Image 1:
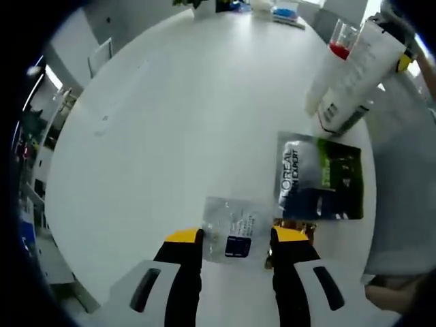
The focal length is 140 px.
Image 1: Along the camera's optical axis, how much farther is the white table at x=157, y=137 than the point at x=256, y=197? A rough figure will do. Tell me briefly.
4 cm more distance.

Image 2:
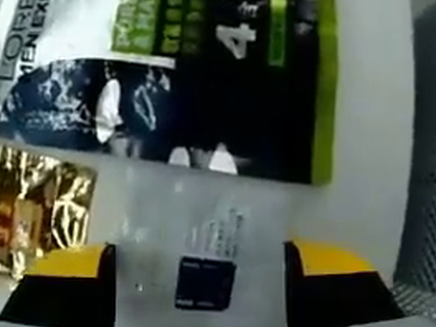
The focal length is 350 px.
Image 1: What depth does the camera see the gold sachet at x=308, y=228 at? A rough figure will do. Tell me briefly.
About 15 cm from the camera.

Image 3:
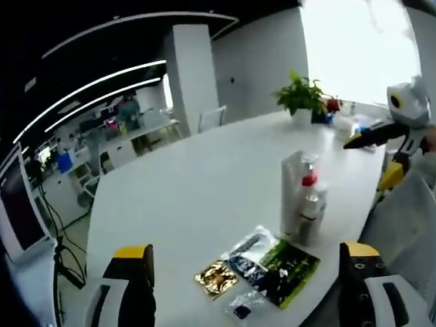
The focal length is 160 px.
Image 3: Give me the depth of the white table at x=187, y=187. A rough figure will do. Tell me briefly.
Close to 56 cm.

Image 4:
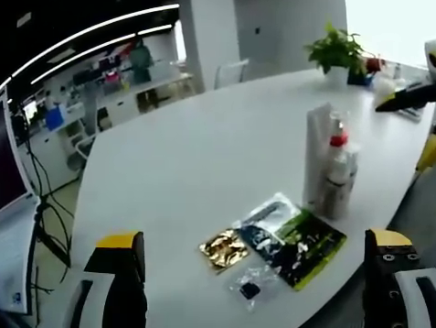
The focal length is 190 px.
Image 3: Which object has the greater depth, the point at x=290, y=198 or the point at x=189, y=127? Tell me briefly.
The point at x=189, y=127.

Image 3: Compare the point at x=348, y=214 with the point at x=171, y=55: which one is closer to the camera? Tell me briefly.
The point at x=348, y=214, I think.

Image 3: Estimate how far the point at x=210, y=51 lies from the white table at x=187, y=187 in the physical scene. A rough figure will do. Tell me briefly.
Looks like 272 cm.

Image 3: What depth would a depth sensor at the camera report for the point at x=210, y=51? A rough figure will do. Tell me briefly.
Maybe 236 cm.

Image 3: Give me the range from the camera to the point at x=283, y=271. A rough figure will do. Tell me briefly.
It's 22 cm away.

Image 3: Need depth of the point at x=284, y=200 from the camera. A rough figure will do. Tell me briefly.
Around 23 cm.

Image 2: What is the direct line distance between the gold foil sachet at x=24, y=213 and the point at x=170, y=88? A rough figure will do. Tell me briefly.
It's about 8 cm.

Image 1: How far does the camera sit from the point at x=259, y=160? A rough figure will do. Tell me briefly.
About 18 cm.

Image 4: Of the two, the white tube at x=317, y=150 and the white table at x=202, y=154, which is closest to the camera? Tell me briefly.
The white tube sits closer.

